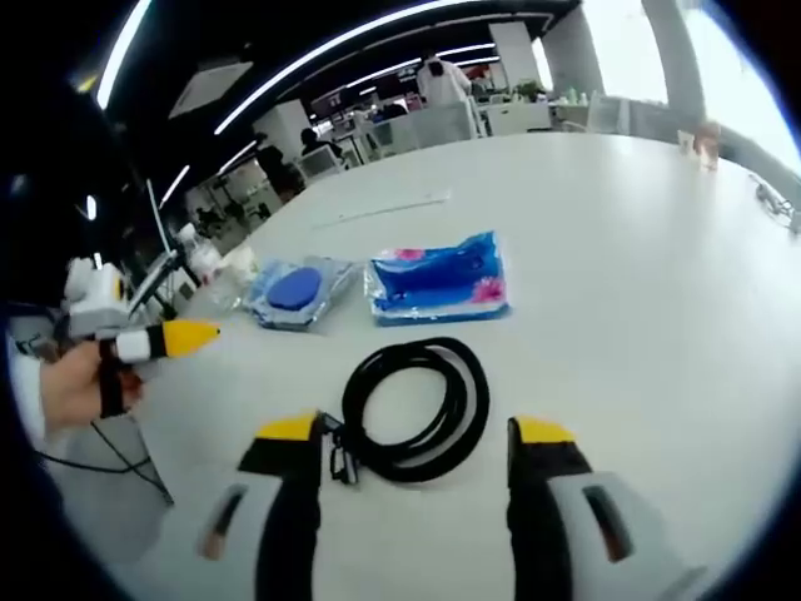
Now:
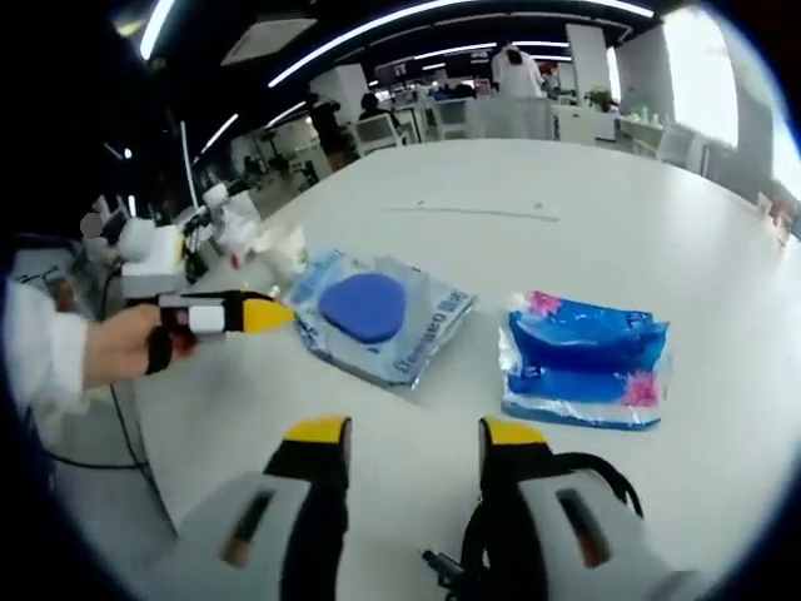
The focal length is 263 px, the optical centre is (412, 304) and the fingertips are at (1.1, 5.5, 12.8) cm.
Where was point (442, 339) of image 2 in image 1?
[334, 290]
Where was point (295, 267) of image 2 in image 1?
[249, 276]
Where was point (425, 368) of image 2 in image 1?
[322, 309]
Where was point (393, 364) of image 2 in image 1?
[308, 314]
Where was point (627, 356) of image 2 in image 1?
[471, 269]
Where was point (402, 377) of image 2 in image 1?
[309, 318]
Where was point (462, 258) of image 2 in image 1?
[363, 245]
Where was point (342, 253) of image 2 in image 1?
[281, 261]
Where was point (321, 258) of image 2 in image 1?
[267, 267]
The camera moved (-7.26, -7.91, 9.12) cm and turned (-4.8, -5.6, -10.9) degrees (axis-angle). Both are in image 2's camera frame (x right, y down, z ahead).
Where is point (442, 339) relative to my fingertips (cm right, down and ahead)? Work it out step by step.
In image 1: (334, 290)
Lens distortion: small
With the camera's turn undone = (334, 290) rotated by (4.8, 5.6, 10.9) degrees = (367, 256)
Parallax in y = 256 - 339 = -83 px
Pixels from centre = 256 - 304 = -48 px
Depth = (focal length · move down - pixels from centre · move ahead) / parallax = (263 · (-7.91) - (-48) · 9.12) / (-83) = (-2080.33 - (-437.76)) / (-83) = -1642.57 / (-83) = 19.8 cm
Right of the camera = (x - centre x) · depth / focal length = (442 - 412) · 19.8 / 263 = 2.3 cm
Down from the camera = (y - centre y) · depth / focal length = (339 - 304) · 19.8 / 263 = 2.6 cm
From the fingertips = (right, down, depth) - fingertips = (2.3, 2.6, 19.8) - (1.1, 5.5, 12.8) = (1.2, -2.9, 7.0) cm
Is that point where the fingertips would close? no
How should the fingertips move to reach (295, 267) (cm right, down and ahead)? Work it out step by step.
In image 1: (249, 276)
Lens distortion: too large to triangulate
Depth ≈ 29.5 cm
Right of the camera ≈ -14.1 cm
Down from the camera ≈ -4.6 cm
From the fingertips = (right, down, depth) - fingertips = (-14.1, -4.6, 29.5) - (1.1, 5.5, 12.8) = (-15.2, -10.1, 16.7) cm
Is that point where the fingertips would close? no
